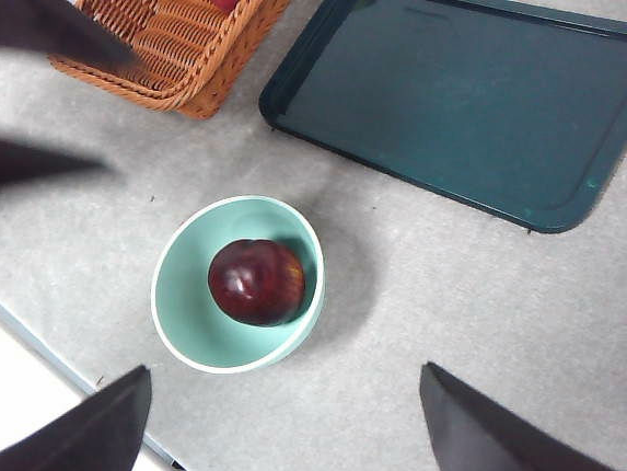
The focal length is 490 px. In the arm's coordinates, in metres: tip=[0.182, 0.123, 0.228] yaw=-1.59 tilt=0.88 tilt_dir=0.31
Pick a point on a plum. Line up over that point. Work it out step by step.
Plum: at (255, 282)
Spot straight below the gripper: (409, 449)
Gap right in the image ≈ -0.075 m
Gap up in the image ≈ 0.094 m
Image right, in the arm's axes = (cos(yaw), sin(yaw)) = (cos(-1.59), sin(-1.59)) = (-0.019, -1.000)
Image up, in the arm's axes = (-sin(yaw), cos(yaw)) = (1.000, -0.019)
Move = gap right × image right + gap up × image up = -0.075 × (-0.019, -1.000) + 0.094 × (1.000, -0.019) = (0.095, 0.073) m
Goal = tip + move = (0.182, 0.123) + (0.095, 0.073) = (0.277, 0.196) m
Length of the move = √(0.095² + 0.073²) = 0.120 m
Already lined up (within 0.02 m)? 0.120 ≥ 0.02, so no
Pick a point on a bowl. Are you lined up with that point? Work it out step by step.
Bowl: at (189, 319)
Spot straight below the gripper: (409, 449)
Gap right in the image ≈ -0.132 m
Gap up in the image ≈ 0.081 m
Image right, in the arm's axes = (cos(yaw), sin(yaw)) = (cos(-1.59), sin(-1.59)) = (-0.019, -1.000)
Image up, in the arm's axes = (-sin(yaw), cos(yaw)) = (1.000, -0.019)
Move = gap right × image right + gap up × image up = -0.132 × (-0.019, -1.000) + 0.081 × (1.000, -0.019) = (0.084, 0.130) m
Goal = tip + move = (0.182, 0.123) + (0.084, 0.130) = (0.266, 0.253) m
Length of the move = √(0.084² + 0.130²) = 0.155 m
Lined up (within 0.02 m)? 0.155 ≥ 0.02, so no
